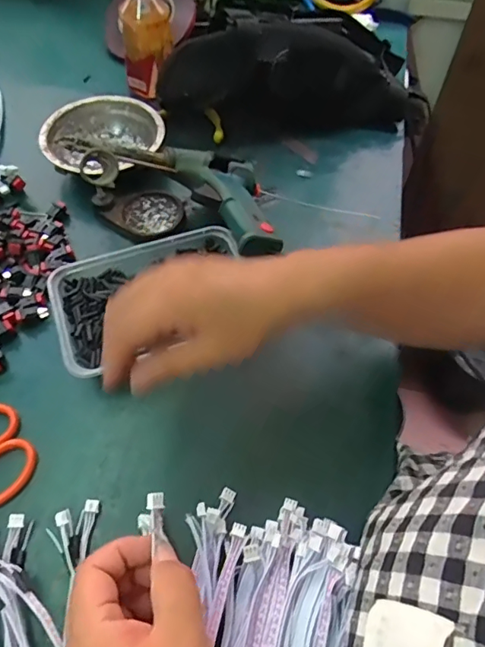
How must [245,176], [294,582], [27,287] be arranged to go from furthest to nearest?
[245,176] → [27,287] → [294,582]

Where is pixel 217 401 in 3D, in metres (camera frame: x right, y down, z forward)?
(-0.019, 0.061, 0.375)

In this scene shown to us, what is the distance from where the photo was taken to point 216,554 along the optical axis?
0.31 meters

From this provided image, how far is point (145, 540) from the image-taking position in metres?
0.26

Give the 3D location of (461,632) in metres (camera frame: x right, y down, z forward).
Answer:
(0.081, 0.114, 0.180)

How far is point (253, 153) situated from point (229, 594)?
0.43m

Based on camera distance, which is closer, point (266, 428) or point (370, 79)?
point (266, 428)

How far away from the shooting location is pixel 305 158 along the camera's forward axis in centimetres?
53.6

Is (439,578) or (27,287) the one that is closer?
(439,578)

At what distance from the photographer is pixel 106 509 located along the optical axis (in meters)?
0.34

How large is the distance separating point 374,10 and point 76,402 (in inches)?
23.42

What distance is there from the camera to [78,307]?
390 millimetres

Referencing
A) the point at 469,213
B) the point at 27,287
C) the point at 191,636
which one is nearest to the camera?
the point at 191,636

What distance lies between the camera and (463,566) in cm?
19.2

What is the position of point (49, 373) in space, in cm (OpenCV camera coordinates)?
(-15.6, 4.0, 38.5)

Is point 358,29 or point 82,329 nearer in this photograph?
point 82,329

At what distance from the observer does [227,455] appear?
0.36 metres

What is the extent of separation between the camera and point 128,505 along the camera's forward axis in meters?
0.34

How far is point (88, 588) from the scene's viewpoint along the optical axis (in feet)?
0.77

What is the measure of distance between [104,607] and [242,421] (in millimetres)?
170

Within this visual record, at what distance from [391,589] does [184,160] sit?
1.243ft

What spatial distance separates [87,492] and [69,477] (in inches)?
0.70

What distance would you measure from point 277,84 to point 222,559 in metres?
0.51
